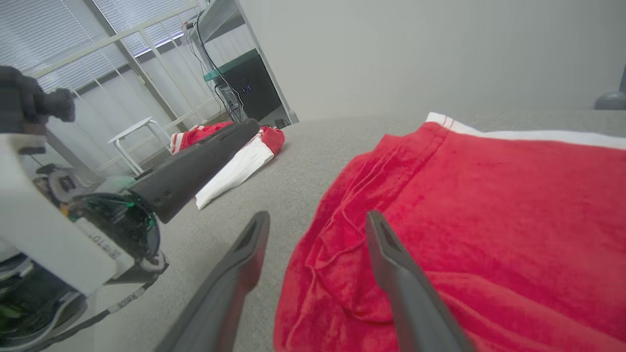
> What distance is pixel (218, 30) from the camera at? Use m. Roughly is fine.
1.50 m
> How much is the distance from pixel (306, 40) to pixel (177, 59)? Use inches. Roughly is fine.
95 in
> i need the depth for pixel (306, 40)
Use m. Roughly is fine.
0.76 m
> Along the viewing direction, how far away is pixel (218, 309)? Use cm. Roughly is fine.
6 cm
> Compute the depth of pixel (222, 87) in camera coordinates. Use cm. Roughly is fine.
194 cm
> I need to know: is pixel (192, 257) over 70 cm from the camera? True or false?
false
